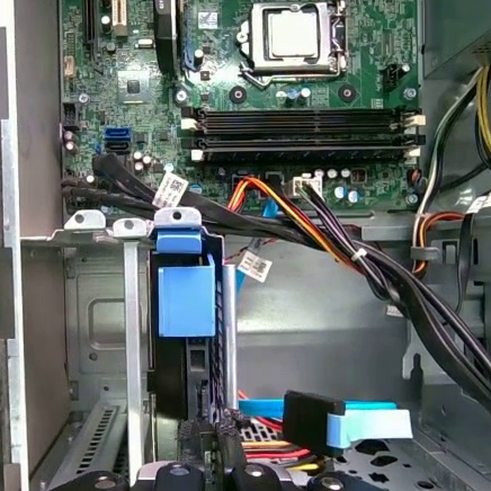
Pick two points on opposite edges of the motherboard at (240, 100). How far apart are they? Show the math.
Real span ≈ 24.2 cm
Endpoints: (63, 100), (418, 100)
Apparent span = 418 − 63 = 355 px
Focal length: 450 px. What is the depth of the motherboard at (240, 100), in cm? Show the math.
Depth = focal length × real span ÷ apparent span = 450 × 24.2 ÷ 355 = 30.7 cm
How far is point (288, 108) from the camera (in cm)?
30.1
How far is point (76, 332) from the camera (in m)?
0.318
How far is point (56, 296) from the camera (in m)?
0.294
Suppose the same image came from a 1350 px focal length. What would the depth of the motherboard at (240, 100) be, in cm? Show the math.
Depth = focal length × real span ÷ apparent span = 1350 × 24.2 ÷ 355 = 92.0 cm
